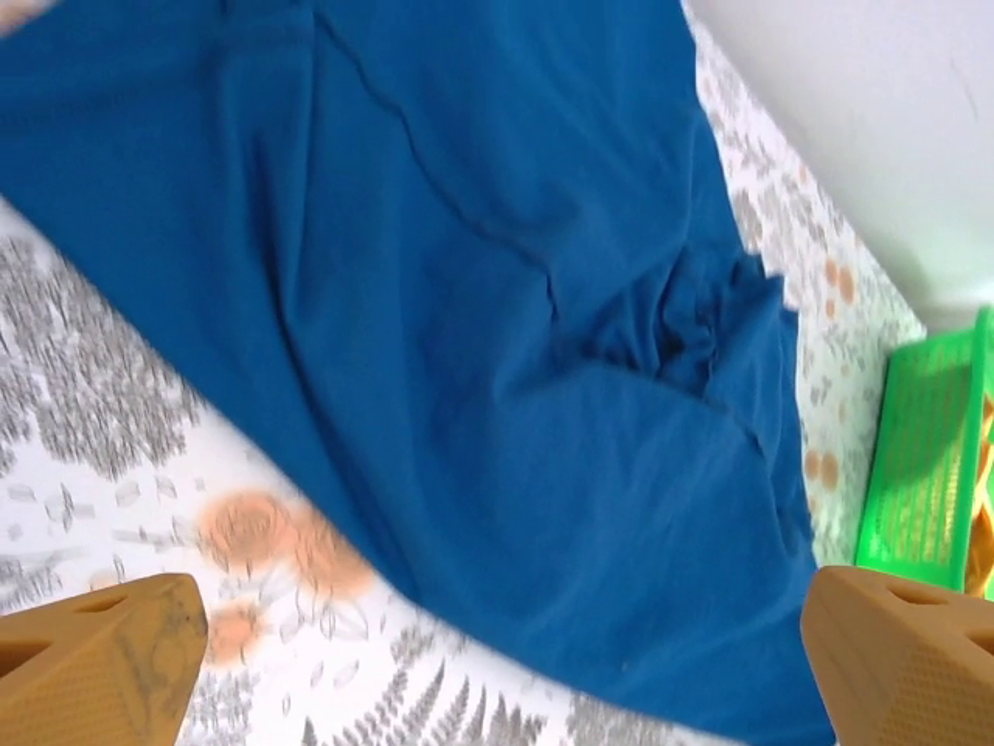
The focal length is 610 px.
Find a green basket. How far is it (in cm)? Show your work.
Pixel: (940, 376)
Edges: (879, 434), (978, 450)
Size in the image = sqrt((978 - 879)^2 + (450 - 434)^2) = 100 px
Real size ≈ 9.4 cm
Distance = focal length * real size / size in the image = 610 * 9.4 / 100 = 57.3 cm
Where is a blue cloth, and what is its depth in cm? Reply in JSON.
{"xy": [426, 233], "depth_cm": 29.0}
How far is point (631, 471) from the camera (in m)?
0.337
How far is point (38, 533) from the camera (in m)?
0.195
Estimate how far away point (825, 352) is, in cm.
59.7
